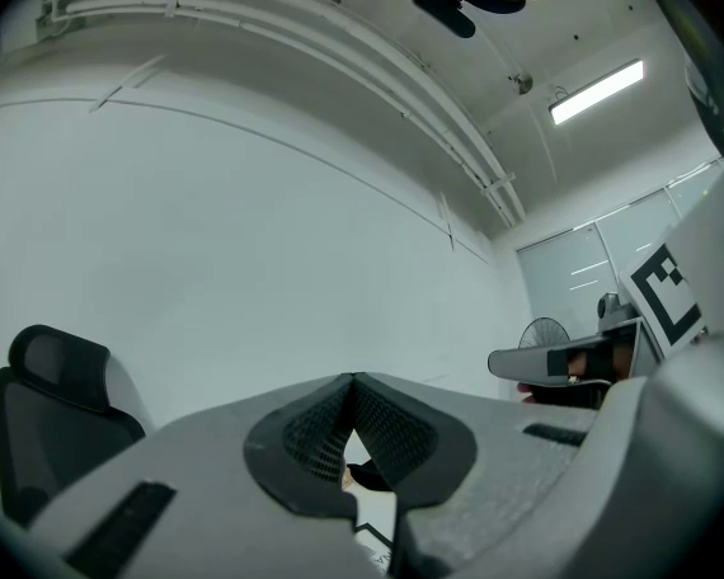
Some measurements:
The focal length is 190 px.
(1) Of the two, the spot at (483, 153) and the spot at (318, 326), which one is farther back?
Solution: It would be the spot at (483, 153).
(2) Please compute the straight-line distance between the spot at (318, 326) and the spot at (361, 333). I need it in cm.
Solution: Just about 19.9cm.
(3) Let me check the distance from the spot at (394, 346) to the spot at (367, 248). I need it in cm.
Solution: 49.7cm
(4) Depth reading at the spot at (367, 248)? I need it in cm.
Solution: Its depth is about 94.8cm.
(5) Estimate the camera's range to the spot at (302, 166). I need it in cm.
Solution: It's roughly 82.4cm from the lens.
